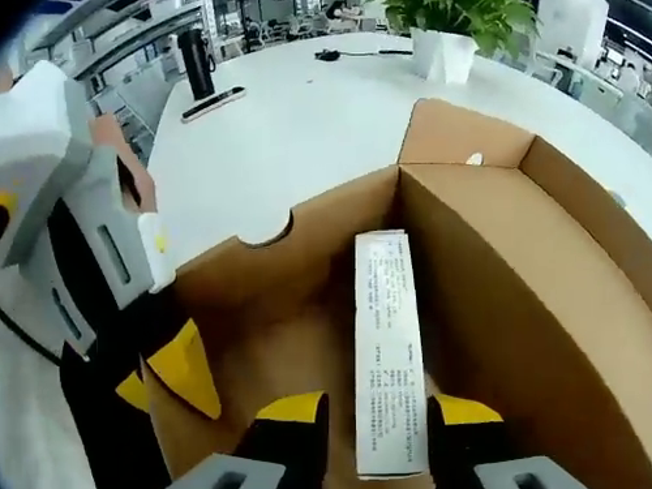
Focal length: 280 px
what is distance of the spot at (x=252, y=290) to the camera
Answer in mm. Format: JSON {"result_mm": 144}
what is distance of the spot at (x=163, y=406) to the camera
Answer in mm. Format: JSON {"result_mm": 87}
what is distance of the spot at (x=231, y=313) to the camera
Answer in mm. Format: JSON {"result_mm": 147}
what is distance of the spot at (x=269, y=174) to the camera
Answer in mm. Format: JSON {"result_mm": 314}
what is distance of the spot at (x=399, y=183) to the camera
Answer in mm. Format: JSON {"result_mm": 142}
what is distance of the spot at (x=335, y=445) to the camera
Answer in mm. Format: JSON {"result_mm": 129}
